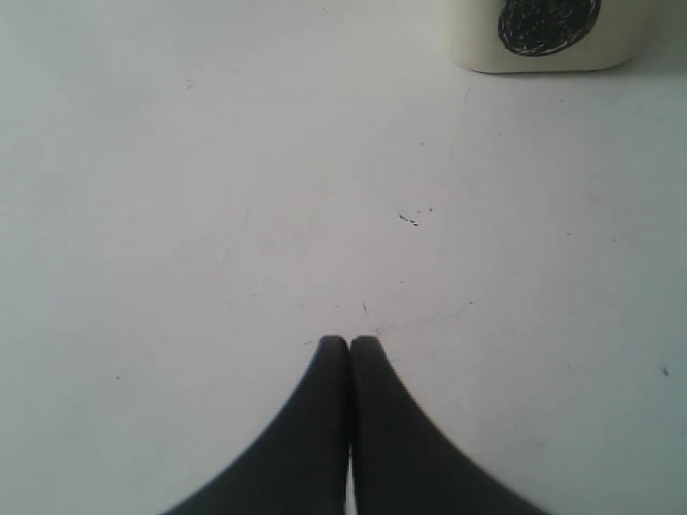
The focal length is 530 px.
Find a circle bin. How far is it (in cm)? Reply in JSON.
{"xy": [497, 34], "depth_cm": 39.2}
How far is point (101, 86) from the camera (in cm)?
48.1
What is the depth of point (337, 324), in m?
0.274
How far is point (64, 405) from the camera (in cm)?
25.6
